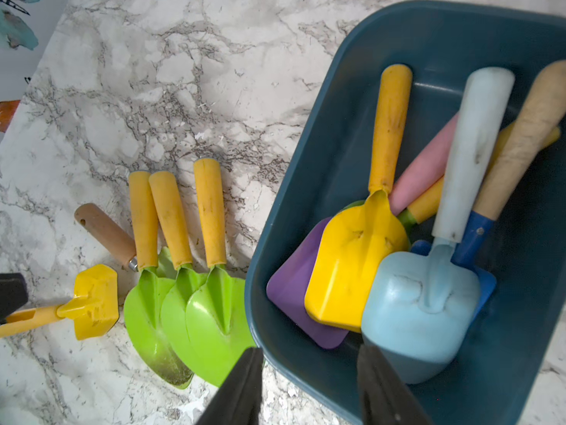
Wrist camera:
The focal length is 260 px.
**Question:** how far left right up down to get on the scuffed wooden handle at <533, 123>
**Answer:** 132mm to the right; 66mm up

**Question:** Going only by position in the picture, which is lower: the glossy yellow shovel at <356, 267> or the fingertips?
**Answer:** The fingertips

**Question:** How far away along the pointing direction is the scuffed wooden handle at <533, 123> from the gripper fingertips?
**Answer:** 96mm

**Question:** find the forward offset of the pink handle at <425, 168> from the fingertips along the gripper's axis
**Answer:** 120mm

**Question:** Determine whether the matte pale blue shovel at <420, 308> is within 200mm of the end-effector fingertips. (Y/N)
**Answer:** Y

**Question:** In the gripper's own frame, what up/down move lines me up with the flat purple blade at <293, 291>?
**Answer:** 47mm down

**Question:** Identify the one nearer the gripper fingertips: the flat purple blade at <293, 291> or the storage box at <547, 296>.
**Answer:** The flat purple blade

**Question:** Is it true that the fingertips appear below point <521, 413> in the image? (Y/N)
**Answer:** N

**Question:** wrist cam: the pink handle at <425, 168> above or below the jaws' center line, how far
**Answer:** 34mm up

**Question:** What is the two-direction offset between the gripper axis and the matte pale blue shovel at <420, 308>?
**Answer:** 76mm to the right; 38mm down

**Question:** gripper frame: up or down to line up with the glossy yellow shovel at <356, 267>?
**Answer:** Down

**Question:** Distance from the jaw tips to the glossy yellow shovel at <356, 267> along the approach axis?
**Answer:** 89mm

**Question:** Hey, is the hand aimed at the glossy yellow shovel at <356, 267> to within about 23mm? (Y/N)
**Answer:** N

